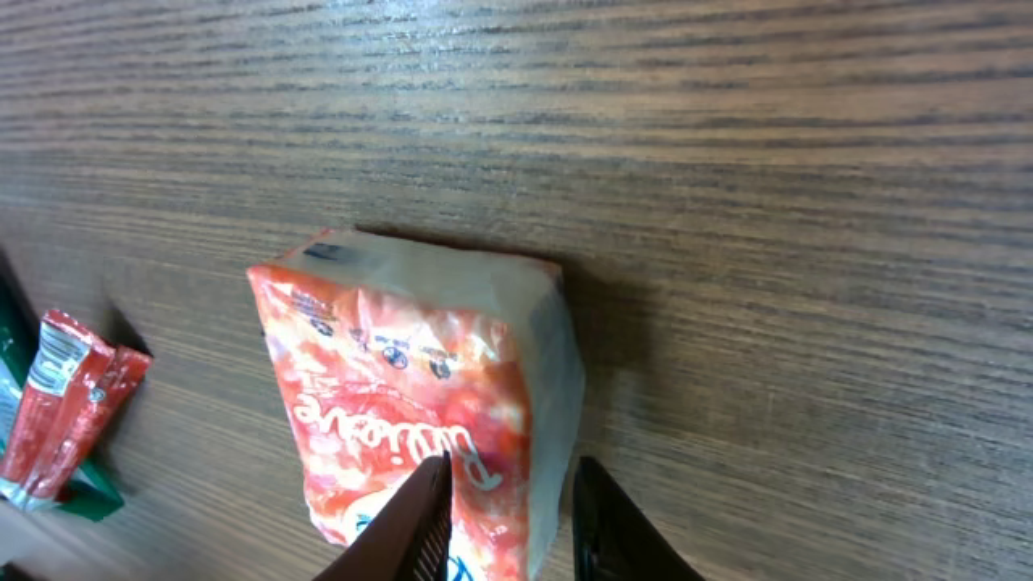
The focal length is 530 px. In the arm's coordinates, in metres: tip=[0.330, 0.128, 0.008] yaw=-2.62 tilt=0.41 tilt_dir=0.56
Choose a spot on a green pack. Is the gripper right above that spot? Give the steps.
Green pack: at (94, 499)
Spot straight below the gripper: (510, 481)
Error right in the picture ≈ -0.223 m
Error up in the picture ≈ -0.122 m
Picture right, in the arm's axes = (cos(yaw), sin(yaw)) = (cos(-2.62), sin(-2.62)) = (-0.867, -0.498)
Picture up, in the arm's axes = (-sin(yaw), cos(yaw)) = (0.498, -0.867)
Move = error right × picture right + error up × picture up = -0.223 × (-0.867, -0.498) + (-0.122) × (0.498, -0.867) = (0.133, 0.217) m
Goal = tip + move = (0.330, 0.128) + (0.133, 0.217) = (0.463, 0.345) m
Length of the move = √(0.133² + 0.217²) = 0.255 m
Lined up (within 0.02 m)? 0.255 ≥ 0.02, so no
